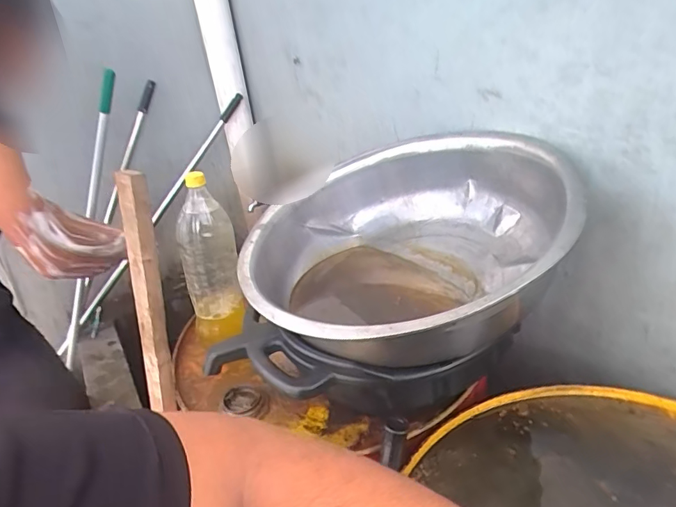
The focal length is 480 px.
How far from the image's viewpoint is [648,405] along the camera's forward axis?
712 millimetres

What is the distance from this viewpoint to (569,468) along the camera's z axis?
0.637 m

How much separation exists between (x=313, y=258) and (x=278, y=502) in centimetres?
66.2

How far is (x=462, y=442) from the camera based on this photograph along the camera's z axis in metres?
0.705

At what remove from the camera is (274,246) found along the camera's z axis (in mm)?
853

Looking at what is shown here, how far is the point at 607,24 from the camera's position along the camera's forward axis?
690 millimetres

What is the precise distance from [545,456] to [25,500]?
63.9 centimetres

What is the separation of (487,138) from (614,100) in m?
0.234

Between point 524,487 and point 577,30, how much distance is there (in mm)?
658

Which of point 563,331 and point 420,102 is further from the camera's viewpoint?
point 420,102

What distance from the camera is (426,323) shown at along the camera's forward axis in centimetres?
52.6

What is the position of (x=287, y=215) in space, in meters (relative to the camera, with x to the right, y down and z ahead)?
(-0.095, -0.072, 0.909)

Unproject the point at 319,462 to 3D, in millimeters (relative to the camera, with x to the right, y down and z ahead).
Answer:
(-10, 115, 266)

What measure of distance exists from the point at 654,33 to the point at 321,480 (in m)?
0.712

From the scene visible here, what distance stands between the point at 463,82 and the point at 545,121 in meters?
0.252

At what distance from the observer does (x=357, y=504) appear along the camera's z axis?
0.253 meters

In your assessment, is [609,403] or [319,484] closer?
[319,484]

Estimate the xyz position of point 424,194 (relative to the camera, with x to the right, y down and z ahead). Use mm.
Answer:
(177, -119, 984)

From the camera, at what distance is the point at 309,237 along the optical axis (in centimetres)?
90.4

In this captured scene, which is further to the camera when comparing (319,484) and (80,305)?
(80,305)

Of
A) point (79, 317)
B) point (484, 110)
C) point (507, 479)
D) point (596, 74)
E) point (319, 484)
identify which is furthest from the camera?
point (79, 317)

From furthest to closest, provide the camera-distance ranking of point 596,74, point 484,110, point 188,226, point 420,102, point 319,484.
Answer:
1. point 420,102
2. point 484,110
3. point 188,226
4. point 596,74
5. point 319,484

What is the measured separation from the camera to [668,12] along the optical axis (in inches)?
24.80
